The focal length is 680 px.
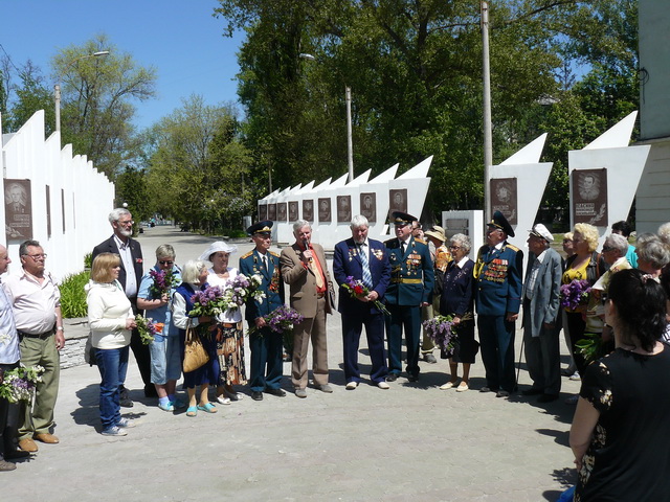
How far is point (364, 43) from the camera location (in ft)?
95.6

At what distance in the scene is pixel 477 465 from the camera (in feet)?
18.0

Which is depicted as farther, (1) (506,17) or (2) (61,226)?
(1) (506,17)

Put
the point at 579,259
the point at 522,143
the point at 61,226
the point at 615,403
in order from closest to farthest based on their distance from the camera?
the point at 615,403
the point at 579,259
the point at 61,226
the point at 522,143

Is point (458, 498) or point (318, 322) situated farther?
point (318, 322)

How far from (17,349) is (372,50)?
85.9 ft

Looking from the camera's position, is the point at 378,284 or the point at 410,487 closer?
the point at 410,487

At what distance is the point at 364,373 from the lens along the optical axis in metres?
8.88

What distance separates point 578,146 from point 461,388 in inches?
1291

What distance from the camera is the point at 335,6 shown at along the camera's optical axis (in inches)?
1178

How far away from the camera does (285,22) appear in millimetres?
34656

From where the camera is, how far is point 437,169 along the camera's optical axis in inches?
1222

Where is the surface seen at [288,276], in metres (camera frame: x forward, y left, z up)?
(7.76, 0.53, -0.29)

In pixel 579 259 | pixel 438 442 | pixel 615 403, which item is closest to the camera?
pixel 615 403

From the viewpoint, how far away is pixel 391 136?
31391 mm

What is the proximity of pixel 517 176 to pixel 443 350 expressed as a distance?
7.73m

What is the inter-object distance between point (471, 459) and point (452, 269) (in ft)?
9.67

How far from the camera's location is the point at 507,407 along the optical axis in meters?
7.20

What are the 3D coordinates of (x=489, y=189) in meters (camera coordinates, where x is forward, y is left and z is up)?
(15.12, -3.44, 1.36)

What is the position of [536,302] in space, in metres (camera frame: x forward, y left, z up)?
(7.39, -2.19, -0.56)

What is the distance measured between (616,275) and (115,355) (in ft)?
16.1

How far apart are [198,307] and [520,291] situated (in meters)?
3.59

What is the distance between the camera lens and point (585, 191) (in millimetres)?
12711
